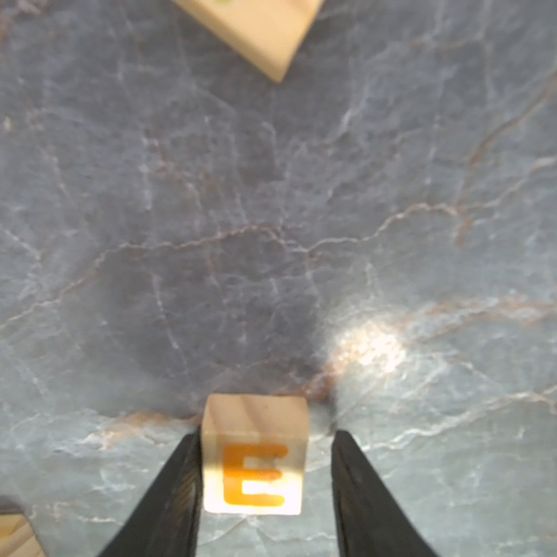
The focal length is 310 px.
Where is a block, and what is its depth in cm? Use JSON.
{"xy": [254, 430], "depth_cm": 8.6}
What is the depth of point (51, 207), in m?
0.077
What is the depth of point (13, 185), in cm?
7.5
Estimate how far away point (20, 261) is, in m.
0.081
